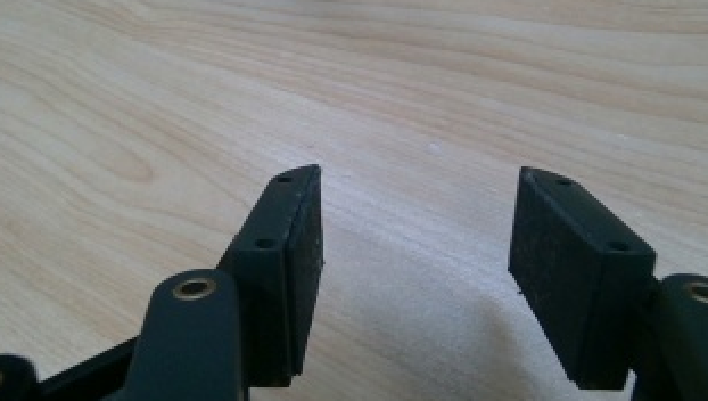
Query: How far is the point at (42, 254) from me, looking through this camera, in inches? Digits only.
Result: 5.6
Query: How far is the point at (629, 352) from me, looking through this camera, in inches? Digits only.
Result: 2.9
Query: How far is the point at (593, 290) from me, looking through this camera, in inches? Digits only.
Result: 2.8
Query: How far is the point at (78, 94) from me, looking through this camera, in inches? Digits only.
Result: 7.0
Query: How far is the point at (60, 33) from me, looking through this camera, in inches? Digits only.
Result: 7.9
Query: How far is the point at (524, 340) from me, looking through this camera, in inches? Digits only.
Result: 4.5
